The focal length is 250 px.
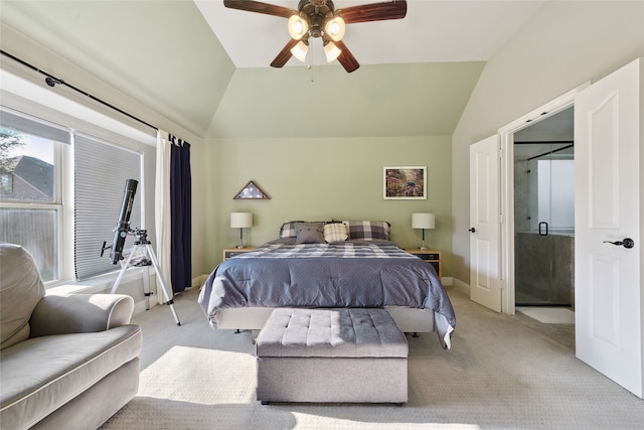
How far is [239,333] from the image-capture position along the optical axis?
2.34m

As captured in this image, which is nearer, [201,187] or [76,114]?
[76,114]

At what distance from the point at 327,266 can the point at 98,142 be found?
2.79 m

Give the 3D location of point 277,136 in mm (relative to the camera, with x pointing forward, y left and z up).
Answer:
(4172, 749, 1313)

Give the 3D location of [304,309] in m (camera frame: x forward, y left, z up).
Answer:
(1.88, 0.13, -0.71)

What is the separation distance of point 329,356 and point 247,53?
3302mm

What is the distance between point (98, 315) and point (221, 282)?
30.7 inches

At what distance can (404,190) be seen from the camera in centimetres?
411

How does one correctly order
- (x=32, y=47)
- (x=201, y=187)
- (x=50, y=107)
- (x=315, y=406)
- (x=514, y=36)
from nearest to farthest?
(x=315, y=406) → (x=32, y=47) → (x=50, y=107) → (x=514, y=36) → (x=201, y=187)

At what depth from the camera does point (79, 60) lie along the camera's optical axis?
6.77 ft

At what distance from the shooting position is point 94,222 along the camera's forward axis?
262cm

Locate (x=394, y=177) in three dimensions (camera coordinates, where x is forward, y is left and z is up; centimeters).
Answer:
(412, -120, 61)

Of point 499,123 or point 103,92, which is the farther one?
point 499,123

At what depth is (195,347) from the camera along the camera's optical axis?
6.86ft

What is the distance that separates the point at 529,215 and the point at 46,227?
234 inches

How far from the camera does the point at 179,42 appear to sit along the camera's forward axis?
2.47 meters

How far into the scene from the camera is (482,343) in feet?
7.06

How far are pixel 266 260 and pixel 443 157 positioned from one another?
11.1 ft

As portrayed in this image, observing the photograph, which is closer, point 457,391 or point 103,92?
point 457,391

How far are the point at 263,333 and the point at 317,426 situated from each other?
55 centimetres

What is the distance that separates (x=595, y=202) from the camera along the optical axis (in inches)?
69.9

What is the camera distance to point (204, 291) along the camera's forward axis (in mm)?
2146

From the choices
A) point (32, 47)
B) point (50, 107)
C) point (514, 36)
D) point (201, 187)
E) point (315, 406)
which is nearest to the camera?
point (315, 406)
